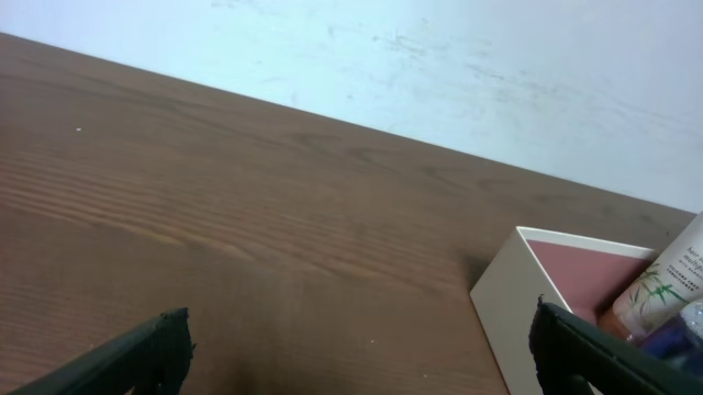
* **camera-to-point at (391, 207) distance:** 44.0cm
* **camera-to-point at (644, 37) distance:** 52.6cm
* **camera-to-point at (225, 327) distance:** 25.9cm
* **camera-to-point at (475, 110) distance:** 59.4cm
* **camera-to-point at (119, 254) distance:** 28.4cm
